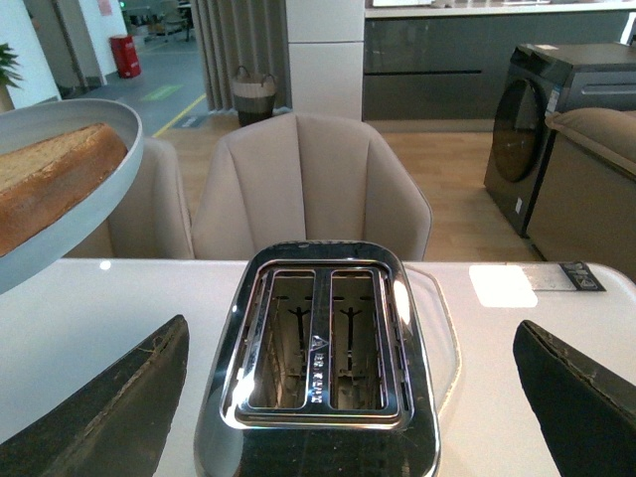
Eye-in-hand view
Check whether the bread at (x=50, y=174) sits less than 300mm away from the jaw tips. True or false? true
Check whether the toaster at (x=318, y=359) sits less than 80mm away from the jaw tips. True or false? false
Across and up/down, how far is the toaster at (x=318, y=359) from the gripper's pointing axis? 8mm to the left; 143mm down
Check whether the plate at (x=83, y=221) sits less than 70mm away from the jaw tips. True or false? false
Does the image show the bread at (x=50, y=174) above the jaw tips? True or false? true
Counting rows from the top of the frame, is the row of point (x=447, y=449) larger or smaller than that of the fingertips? larger
